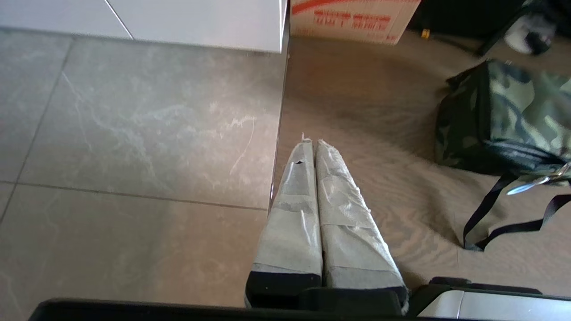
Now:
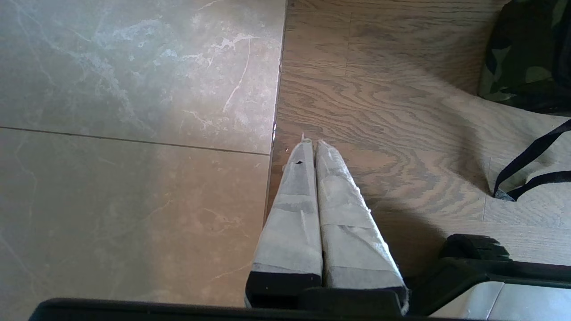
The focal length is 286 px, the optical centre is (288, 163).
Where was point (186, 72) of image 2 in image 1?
[202, 143]
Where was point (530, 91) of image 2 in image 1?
[469, 155]
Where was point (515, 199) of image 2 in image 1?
[482, 249]
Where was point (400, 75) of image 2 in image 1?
[372, 147]
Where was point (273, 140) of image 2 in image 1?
[270, 197]
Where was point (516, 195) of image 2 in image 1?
[483, 245]
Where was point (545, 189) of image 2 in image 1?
[505, 239]
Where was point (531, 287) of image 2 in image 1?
[485, 295]
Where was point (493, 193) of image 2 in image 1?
[463, 245]
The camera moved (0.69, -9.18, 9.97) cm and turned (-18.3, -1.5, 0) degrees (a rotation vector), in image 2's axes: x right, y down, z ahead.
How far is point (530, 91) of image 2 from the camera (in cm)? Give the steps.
Same point in image 1: (469, 155)
Lens distortion: small
With the camera's turn undone = (469, 155) rotated by (18.3, 1.5, 0) degrees = (492, 58)
Disparity in x = 492 - 530 = -38 px
Pixels from centre = 492 - 288 = 204 px
Depth = (focal length × move right - pixels from centre × move ahead) / disparity = (286 × 0.69 - 204 × 9.97) / (-38) = (197.34 - 2033.88) / (-38) = -1836.54 / (-38) = 48.3 cm
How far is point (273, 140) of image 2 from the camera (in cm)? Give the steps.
Same point in image 1: (270, 197)
Lens distortion: small
With the camera's turn undone = (270, 197) rotated by (18.3, 1.5, 0) degrees = (277, 105)
Disparity in y = 105 - 140 = -35 px
Pixels from centre = 105 - 163 = -58 px
Depth = (focal length × move down - pixels from centre × move ahead) / disparity = (286 × (-9.18) - (-58) × 9.97) / (-35) = (-2625.48 - (-578.26)) / (-35) = -2047.22 / (-35) = 58.5 cm
